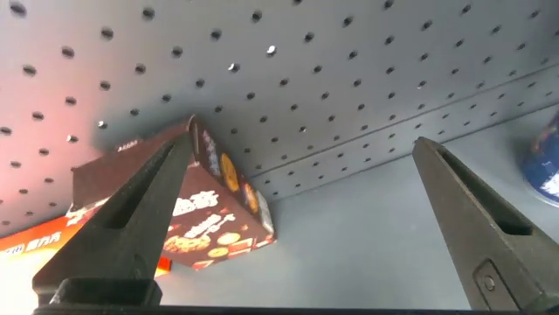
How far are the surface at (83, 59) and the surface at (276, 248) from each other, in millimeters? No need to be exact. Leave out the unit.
216

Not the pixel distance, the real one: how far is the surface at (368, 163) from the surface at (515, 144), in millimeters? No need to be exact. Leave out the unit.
136

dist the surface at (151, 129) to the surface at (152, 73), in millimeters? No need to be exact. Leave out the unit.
47

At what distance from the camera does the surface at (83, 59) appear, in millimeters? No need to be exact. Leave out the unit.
157

